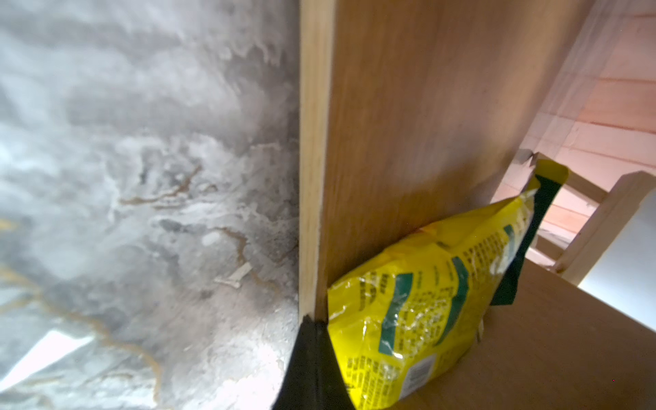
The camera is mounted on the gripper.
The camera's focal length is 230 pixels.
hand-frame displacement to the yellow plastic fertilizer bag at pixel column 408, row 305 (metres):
right 0.033 / up 0.019 / back 0.003
